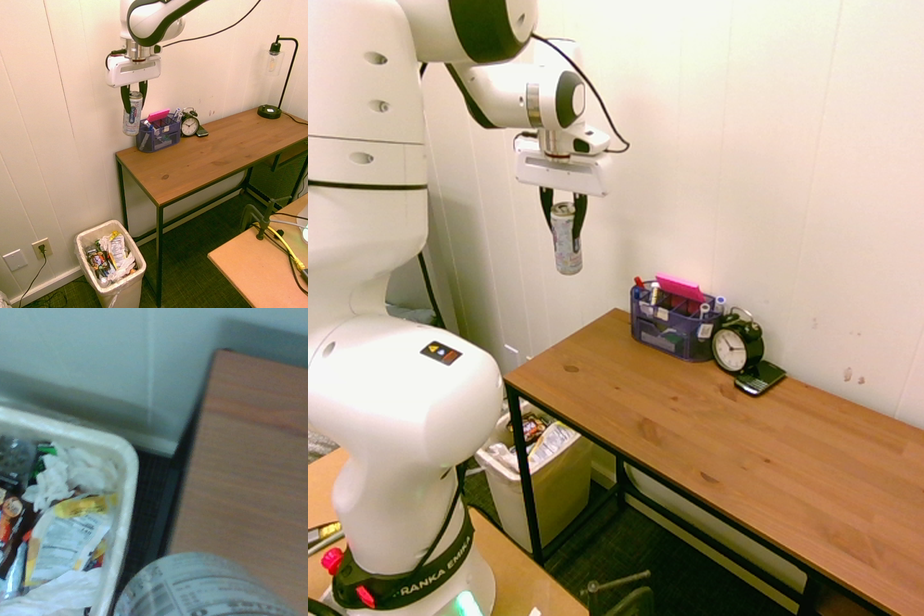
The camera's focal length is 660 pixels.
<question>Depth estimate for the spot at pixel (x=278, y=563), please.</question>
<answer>I'd say 0.402 m.</answer>
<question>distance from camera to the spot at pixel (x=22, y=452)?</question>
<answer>0.851 m, roughly.</answer>
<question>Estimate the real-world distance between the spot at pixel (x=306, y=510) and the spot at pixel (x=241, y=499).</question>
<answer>Estimated: 0.039 m.</answer>
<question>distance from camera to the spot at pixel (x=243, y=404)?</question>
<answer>0.413 m from the camera.</answer>
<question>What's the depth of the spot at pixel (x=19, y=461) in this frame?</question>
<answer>I'd say 0.849 m.</answer>
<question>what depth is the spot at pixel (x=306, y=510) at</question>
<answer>Looks like 0.406 m.</answer>
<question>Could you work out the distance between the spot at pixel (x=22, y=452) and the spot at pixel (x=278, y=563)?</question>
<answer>Roughly 0.518 m.</answer>
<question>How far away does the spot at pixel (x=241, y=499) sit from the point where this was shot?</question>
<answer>That's 0.406 m.</answer>
